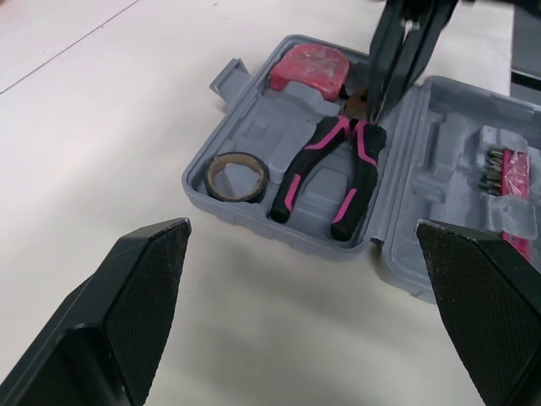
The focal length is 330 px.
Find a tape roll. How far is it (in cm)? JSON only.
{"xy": [237, 175], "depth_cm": 22.4}
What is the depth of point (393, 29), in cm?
20.2
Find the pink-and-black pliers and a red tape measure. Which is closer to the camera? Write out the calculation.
Pink-and-black pliers: at (366, 173), depth: about 21.6 cm
Red tape measure: at (308, 66), depth: about 28.3 cm
Depths: 21.6 < 28.3
Closer: pink-and-black pliers
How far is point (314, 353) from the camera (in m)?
0.17
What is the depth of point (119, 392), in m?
0.06
